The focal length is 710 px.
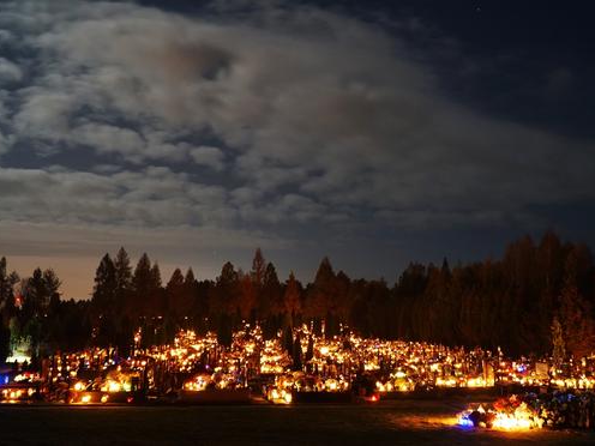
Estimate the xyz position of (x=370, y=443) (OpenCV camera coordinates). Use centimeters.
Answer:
(247, 749, 2399)

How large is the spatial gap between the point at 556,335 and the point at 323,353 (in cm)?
2308

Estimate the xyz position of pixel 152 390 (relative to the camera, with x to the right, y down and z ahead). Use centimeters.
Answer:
(-949, 1101, 4709)

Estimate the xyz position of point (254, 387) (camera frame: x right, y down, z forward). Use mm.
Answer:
(-2950, 11486, 49486)

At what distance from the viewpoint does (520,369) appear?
181 feet

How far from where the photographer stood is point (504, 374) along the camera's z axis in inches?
2098

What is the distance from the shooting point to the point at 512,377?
53.0 metres

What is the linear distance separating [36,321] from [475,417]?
57745mm

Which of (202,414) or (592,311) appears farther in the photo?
(592,311)

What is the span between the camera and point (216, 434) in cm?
2604

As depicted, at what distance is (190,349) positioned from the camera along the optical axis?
75.6 meters

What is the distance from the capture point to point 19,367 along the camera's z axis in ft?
194

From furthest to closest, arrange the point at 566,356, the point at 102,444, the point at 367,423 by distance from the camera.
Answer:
1. the point at 566,356
2. the point at 367,423
3. the point at 102,444

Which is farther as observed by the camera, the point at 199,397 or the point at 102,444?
the point at 199,397

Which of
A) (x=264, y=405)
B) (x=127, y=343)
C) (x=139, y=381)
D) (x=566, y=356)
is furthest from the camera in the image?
(x=127, y=343)

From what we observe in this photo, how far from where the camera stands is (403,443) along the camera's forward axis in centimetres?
2379

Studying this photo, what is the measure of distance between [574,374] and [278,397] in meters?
22.1

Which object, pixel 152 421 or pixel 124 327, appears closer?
pixel 152 421

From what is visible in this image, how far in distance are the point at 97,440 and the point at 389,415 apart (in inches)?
566

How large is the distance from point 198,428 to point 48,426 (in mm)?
5805

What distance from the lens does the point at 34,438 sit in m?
24.7

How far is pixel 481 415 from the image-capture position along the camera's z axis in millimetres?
29605

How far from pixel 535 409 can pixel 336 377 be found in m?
23.3
